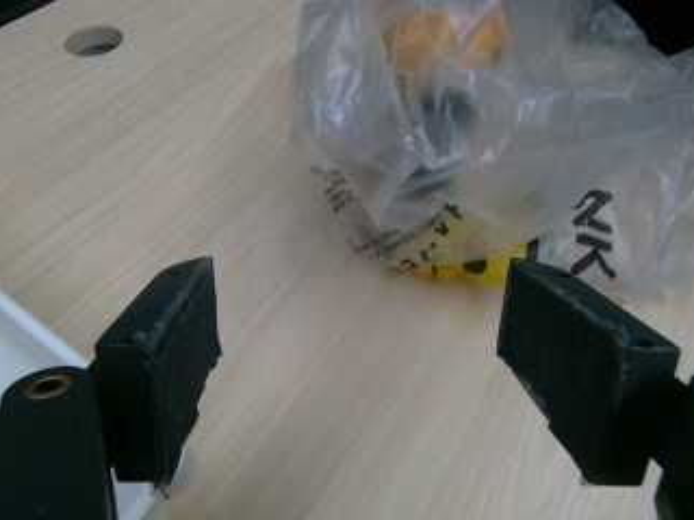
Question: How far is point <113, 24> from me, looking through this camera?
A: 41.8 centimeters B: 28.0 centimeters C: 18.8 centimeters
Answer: A

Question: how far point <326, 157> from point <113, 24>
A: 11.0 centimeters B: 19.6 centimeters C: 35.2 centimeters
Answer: C

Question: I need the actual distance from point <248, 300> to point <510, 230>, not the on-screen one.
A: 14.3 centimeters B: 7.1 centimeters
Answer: A

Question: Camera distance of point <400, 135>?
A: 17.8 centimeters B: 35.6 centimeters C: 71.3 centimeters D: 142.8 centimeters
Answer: A

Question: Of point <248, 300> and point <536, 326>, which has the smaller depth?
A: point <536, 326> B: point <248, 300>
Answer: A

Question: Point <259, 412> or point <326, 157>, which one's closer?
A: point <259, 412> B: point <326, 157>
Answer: B

